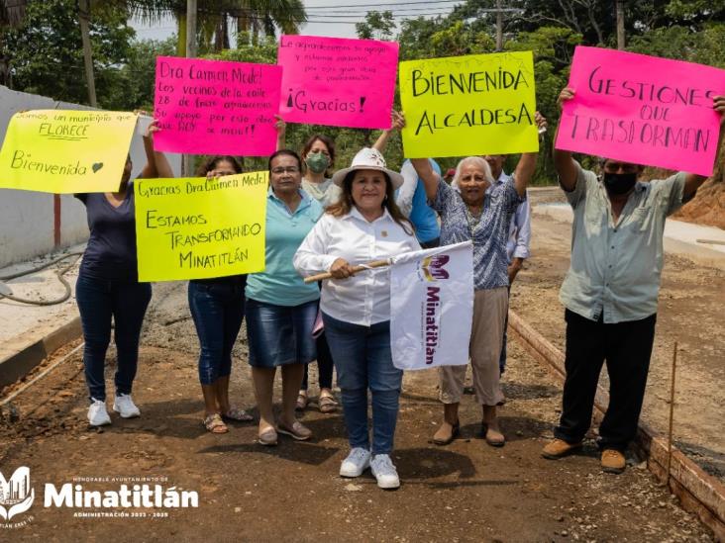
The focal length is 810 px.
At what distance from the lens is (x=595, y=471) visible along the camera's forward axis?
4758 mm

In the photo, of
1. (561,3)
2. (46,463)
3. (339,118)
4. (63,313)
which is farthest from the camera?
(561,3)

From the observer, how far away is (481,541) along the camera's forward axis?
12.7 ft

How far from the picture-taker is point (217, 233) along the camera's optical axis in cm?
492

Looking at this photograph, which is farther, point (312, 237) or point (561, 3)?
point (561, 3)

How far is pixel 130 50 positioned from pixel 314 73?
27130 mm

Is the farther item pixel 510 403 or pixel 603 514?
pixel 510 403

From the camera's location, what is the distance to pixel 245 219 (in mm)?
4863

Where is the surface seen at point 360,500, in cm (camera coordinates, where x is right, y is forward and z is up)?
(-1, 429, -122)

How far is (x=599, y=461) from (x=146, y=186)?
10.6ft

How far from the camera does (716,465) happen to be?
4.85 meters

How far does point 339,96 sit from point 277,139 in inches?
21.2

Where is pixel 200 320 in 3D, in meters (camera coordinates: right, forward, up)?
(-1.04, 5.20, -0.32)

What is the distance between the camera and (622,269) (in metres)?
4.58

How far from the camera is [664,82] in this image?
458cm

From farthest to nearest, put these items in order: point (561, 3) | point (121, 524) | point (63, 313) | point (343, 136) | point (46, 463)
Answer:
point (561, 3), point (343, 136), point (63, 313), point (46, 463), point (121, 524)

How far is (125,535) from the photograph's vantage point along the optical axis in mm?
3857

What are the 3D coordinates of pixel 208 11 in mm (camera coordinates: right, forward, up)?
(-5584, 29234, 9444)

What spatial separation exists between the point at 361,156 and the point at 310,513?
1.94 meters

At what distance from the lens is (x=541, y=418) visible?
228 inches

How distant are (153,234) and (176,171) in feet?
58.6

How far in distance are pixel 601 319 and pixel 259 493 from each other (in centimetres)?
218

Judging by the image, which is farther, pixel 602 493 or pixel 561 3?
pixel 561 3
